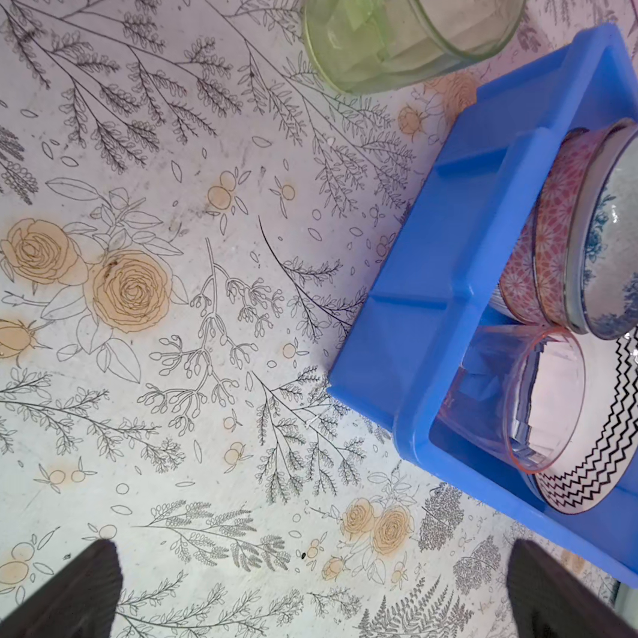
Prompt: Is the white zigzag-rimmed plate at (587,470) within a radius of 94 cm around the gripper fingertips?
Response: yes

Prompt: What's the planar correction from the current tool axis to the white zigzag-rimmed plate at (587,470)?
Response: right 27.3 cm, down 20.5 cm

